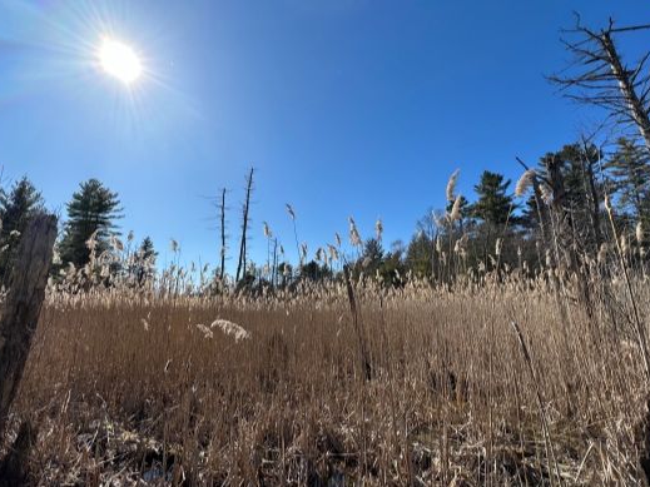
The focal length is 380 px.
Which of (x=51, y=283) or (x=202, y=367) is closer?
(x=202, y=367)

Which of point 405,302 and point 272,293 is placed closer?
point 405,302

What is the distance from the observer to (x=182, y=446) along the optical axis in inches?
89.1

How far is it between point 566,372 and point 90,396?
3.77m

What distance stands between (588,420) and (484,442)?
0.95m

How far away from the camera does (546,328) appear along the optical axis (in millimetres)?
3518

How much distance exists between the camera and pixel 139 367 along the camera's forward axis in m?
3.29

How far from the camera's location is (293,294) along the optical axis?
6291mm

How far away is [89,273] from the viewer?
5057 mm

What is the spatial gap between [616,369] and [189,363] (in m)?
3.18

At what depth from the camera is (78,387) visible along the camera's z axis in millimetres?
3019

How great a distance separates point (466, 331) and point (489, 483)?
5.11ft

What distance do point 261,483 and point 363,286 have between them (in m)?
4.08

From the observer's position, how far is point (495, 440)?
2.29m

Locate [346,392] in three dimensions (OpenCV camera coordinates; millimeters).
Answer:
(166, 1175, 2987)

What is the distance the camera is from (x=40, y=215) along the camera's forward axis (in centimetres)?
237

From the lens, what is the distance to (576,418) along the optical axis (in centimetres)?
247

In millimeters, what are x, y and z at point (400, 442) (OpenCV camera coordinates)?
(432, 1150, 2196)

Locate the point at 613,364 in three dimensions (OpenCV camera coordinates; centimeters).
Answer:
(184, 78, 246)

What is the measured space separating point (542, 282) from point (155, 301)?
172 inches

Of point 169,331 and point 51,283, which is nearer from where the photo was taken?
point 169,331

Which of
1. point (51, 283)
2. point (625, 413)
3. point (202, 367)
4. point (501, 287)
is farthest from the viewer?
point (51, 283)

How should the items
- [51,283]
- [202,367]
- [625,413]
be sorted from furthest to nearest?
1. [51,283]
2. [202,367]
3. [625,413]
